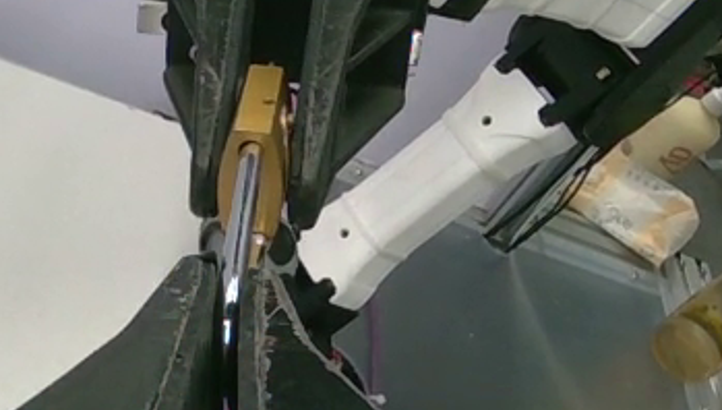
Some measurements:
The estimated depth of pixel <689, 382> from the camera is 0.97 m.
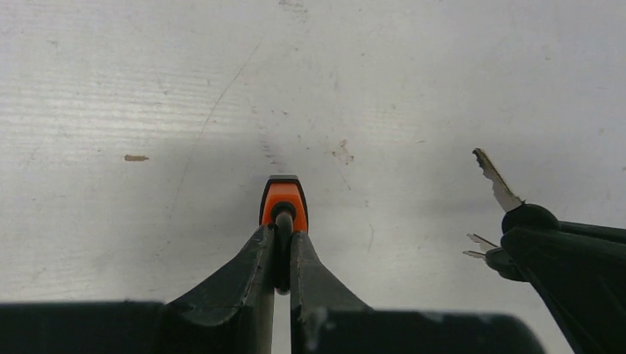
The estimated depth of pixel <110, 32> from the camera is 0.20 m.
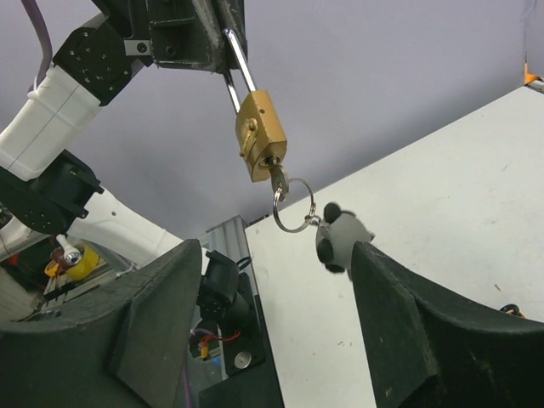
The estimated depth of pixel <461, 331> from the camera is 0.06 m.
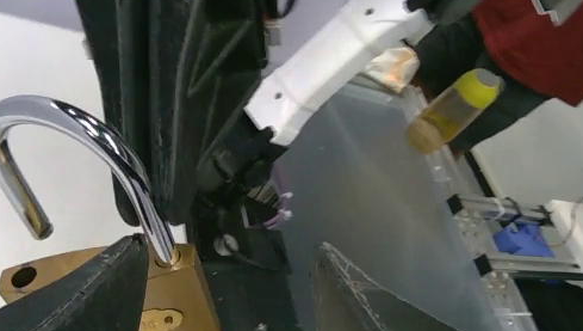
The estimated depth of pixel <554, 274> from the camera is 0.96 m.
